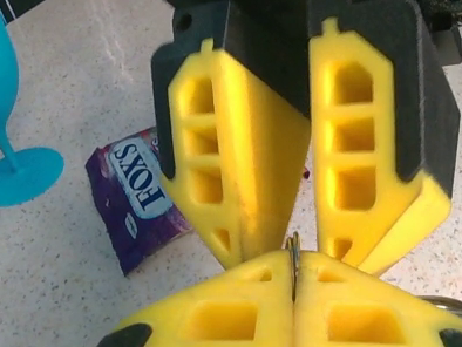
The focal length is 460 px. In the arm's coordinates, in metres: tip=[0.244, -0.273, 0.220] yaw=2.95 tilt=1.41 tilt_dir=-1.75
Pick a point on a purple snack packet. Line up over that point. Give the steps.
Purple snack packet: pixel (136, 201)
Going straight down, the gripper lands: below the picture
Offset right in the picture ≈ -0.136 m
Offset up in the picture ≈ 0.193 m
Picture right, in the arm's axes = (cos(yaw), sin(yaw)) = (cos(2.95), sin(2.95)) = (-0.982, 0.190)
Picture up, in the arm's axes = (-sin(yaw), cos(yaw)) = (-0.190, -0.982)
Move = offset right × picture right + offset up × picture up = -0.136 × (-0.982, 0.190) + 0.193 × (-0.190, -0.982) = (0.097, -0.215) m
Target = tip + move = (0.244, -0.273) + (0.097, -0.215) = (0.341, -0.488) m
Length of the move = √(0.097² + (-0.215)²) = 0.236 m
Lined up already (within 0.02 m)? 0.236 ≥ 0.02, so no
